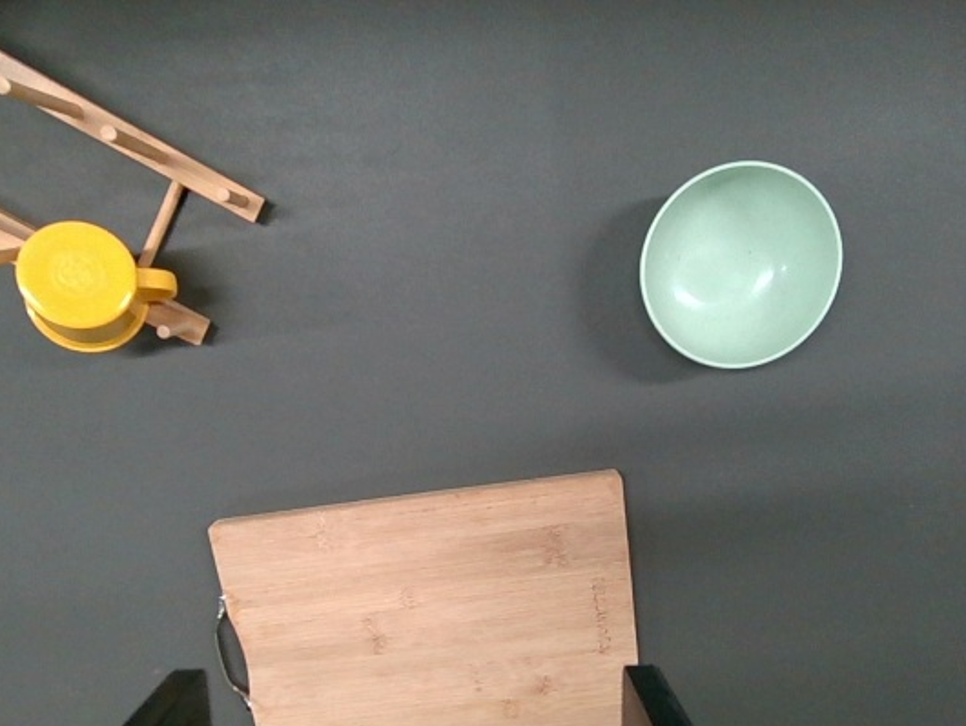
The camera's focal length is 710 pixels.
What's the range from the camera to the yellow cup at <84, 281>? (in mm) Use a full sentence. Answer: The camera is separated from the yellow cup at <84, 281> by 434 millimetres.
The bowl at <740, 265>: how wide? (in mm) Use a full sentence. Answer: Measured across, the bowl at <740, 265> comes to 136 millimetres.
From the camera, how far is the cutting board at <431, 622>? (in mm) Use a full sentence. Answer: The cutting board at <431, 622> has a depth from the camera of 582 millimetres.
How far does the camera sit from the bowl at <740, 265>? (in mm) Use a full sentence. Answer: Along the camera's viewing axis, the bowl at <740, 265> is 514 millimetres out.
